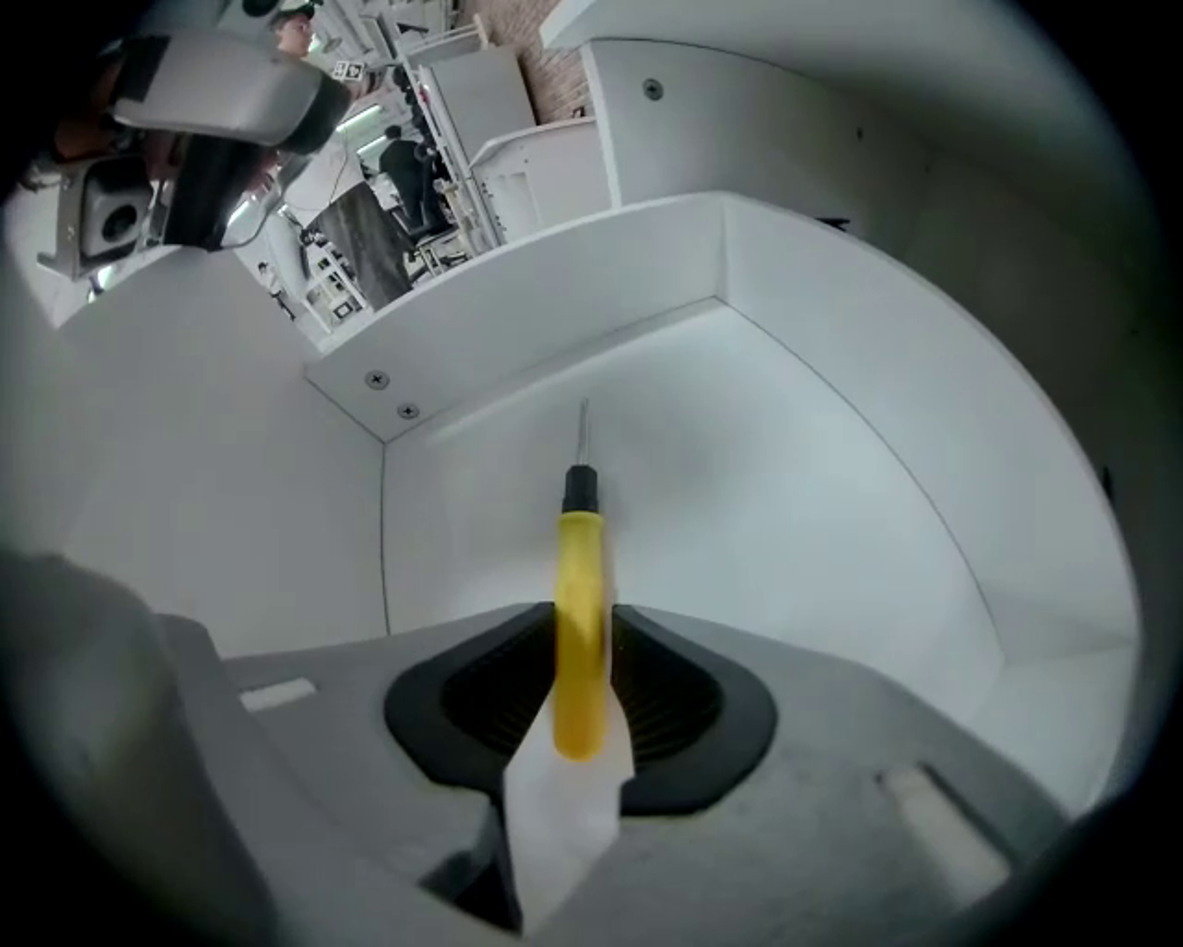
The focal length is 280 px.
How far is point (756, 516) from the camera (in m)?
0.114
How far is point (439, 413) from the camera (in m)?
0.182
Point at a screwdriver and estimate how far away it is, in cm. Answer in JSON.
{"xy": [581, 663], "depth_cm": 9.9}
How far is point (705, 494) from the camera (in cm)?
12.5
